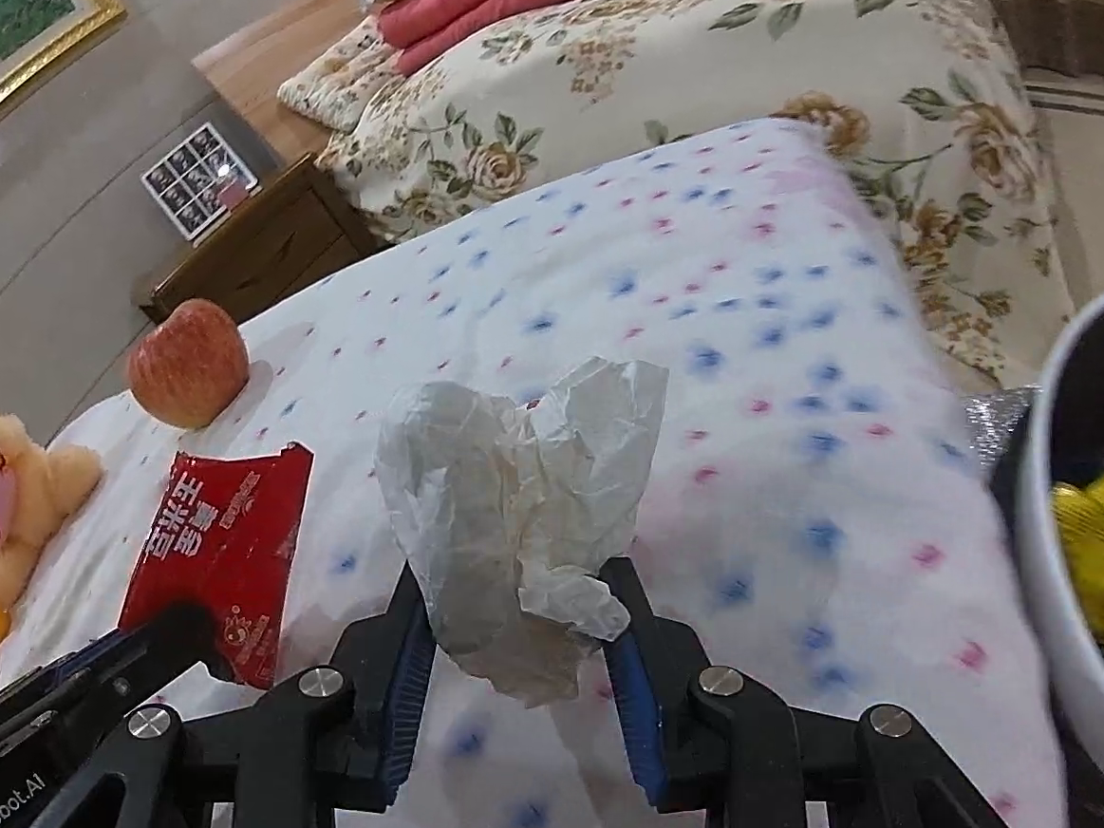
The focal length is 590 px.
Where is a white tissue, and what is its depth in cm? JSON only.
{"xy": [509, 504], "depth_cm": 10.4}
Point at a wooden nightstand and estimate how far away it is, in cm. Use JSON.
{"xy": [292, 230], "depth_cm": 129.6}
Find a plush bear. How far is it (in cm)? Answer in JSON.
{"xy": [13, 461], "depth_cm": 39.6}
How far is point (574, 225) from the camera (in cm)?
30.7
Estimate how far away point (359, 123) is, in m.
1.382
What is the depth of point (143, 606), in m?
0.144
